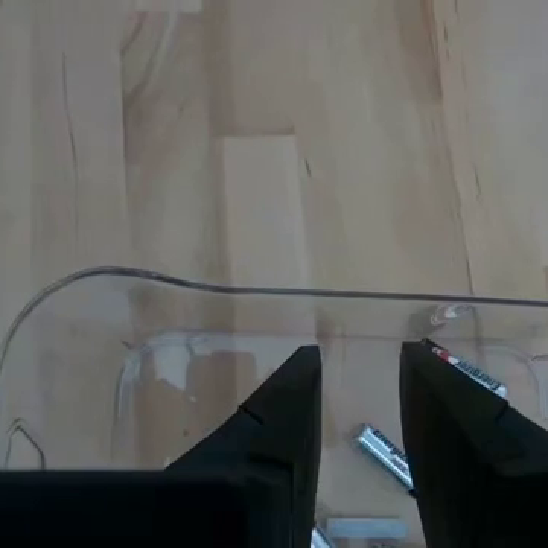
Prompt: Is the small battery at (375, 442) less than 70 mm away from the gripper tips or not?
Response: no

